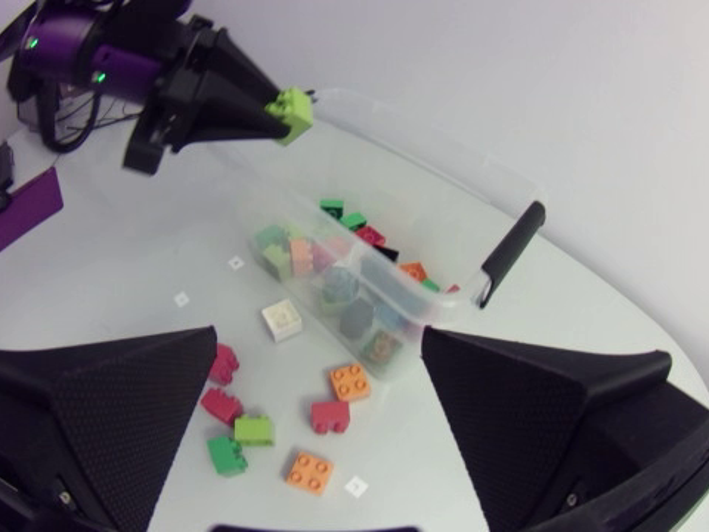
Which is the far one, pixel (482, 56) or pixel (158, 189)? Pixel (158, 189)
What's the distance to pixel (300, 247) from the camera position? 28 centimetres
What is the Euclidean distance between pixel (482, 56) and pixel (531, 175)? 20 centimetres
If I'm looking through this camera, how far away is pixel (219, 449)? 23 centimetres
What's the z-distance of pixel (287, 515) from the camera? 23 centimetres
